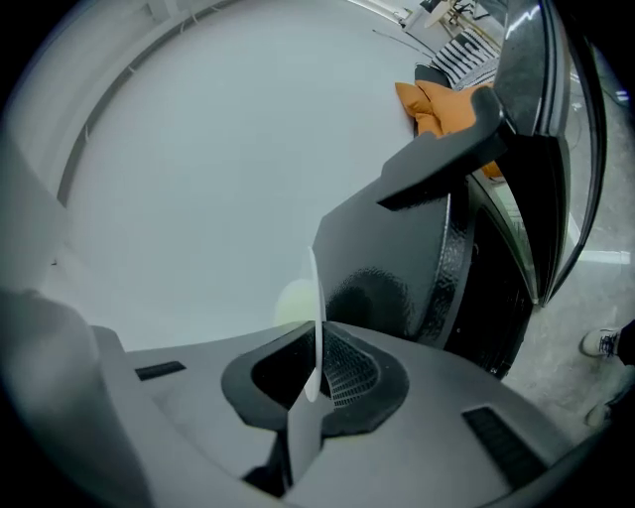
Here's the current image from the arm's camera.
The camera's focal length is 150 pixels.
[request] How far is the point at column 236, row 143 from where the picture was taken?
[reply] 45.3 centimeters
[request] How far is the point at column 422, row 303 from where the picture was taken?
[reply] 7.2 centimeters
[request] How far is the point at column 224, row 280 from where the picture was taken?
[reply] 46.9 centimeters
